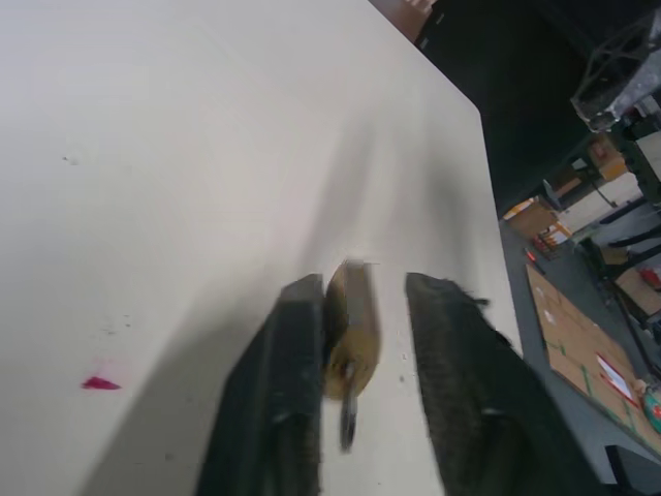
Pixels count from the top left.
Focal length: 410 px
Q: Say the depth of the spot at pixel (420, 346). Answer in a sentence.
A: The spot at pixel (420, 346) has a depth from the camera of 8.7 centimeters.
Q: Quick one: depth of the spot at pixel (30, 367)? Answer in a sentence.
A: The z-distance from the camera to the spot at pixel (30, 367) is 8.4 centimeters.
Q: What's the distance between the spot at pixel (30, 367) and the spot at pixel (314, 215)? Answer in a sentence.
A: From the spot at pixel (30, 367) to the spot at pixel (314, 215) it is 11.8 centimeters.
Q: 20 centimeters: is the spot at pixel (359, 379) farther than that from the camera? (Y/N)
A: N
